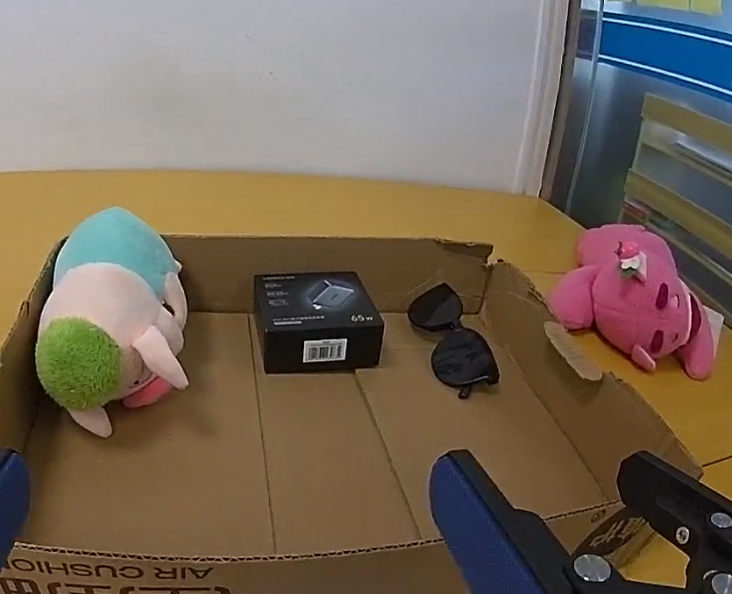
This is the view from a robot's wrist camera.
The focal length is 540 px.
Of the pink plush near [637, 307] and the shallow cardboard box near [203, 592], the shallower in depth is the shallow cardboard box.
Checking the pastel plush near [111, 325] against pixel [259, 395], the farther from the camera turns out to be pixel [259, 395].
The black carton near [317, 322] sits 44 centimeters from the camera.
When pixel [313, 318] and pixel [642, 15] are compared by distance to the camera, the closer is pixel [313, 318].
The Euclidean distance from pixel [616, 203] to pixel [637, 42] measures 33 centimeters.
